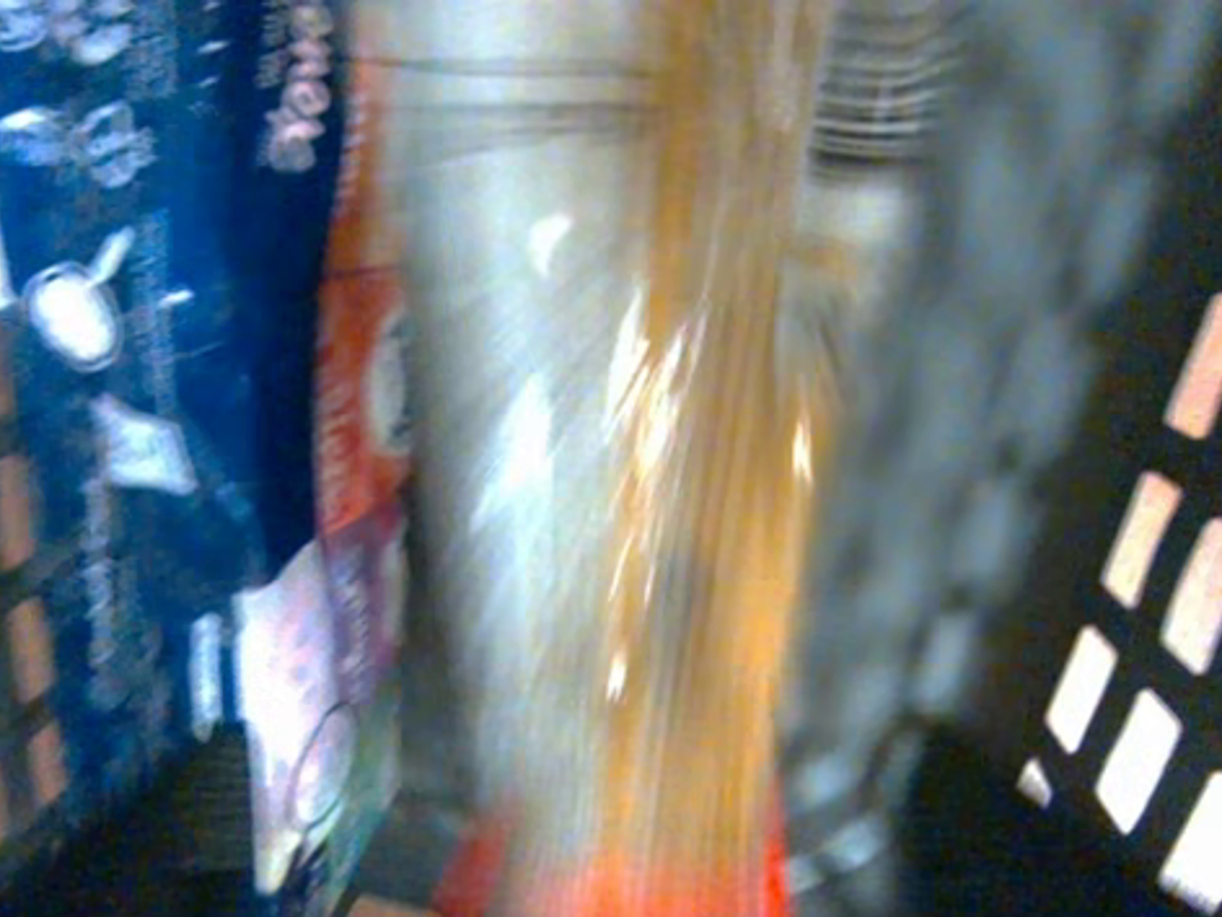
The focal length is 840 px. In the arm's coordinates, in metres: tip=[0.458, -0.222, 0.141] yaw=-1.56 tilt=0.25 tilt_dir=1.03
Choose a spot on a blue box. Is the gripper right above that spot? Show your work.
Blue box: pixel (146, 389)
Spot straight below the gripper: (711, 459)
Offset right in the picture: about -0.087 m
Offset up in the picture: about 0.030 m
Picture right, in the arm's axes = (cos(yaw), sin(yaw)) = (cos(-1.56), sin(-1.56)) = (0.011, -1.000)
Picture up, in the arm's axes = (-sin(yaw), cos(yaw)) = (1.000, 0.011)
Move = offset right * picture right + offset up * picture up = -0.087 * (0.011, -1.000) + 0.030 * (1.000, 0.011) = (0.029, 0.087) m
Target = tip + move = (0.458, -0.222) + (0.029, 0.087) = (0.487, -0.135) m
Distance to move = sqrt(0.029^2 + 0.087^2) = 0.092 m
Lined up (within 0.02 m)? 0.092 >= 0.02, so no
